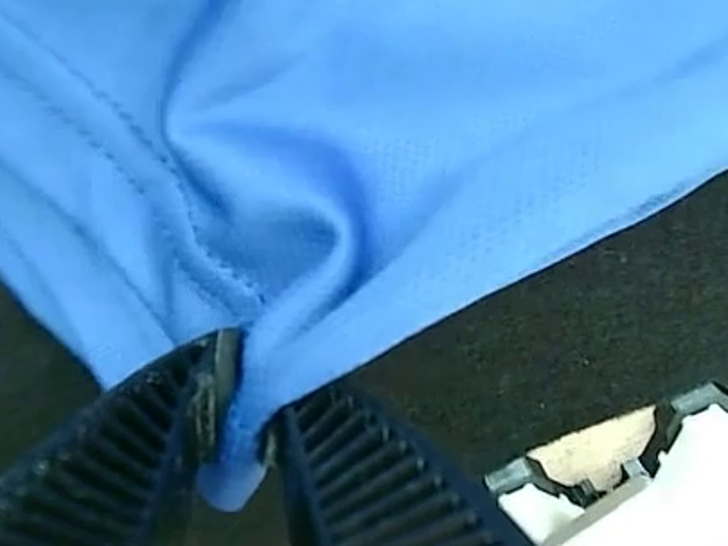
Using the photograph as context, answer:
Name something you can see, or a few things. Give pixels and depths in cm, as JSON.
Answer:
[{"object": "blue shirt", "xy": [387, 61], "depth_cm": 14.3}]

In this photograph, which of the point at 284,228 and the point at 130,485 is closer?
the point at 130,485

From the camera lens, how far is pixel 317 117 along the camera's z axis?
0.14 m

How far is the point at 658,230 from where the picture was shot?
0.18 m

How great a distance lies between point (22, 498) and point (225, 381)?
41mm

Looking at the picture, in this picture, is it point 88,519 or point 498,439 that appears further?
point 498,439

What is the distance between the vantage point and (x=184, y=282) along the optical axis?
0.15 m

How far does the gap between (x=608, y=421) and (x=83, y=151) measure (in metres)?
0.15

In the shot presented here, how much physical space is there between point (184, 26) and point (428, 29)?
43 mm

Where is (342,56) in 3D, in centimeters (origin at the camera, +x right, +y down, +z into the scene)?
(-0.4, -3.8, 14.2)

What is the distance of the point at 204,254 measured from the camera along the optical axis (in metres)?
0.15

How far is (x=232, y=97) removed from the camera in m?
0.14

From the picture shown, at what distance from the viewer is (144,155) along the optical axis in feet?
0.47

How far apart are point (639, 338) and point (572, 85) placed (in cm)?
7.6

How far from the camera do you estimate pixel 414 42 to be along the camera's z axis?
0.471 feet

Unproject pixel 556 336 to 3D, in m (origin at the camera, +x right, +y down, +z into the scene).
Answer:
(0.046, 0.015, 0.198)

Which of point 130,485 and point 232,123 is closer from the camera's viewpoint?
point 130,485

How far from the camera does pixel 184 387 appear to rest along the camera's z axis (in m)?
0.11
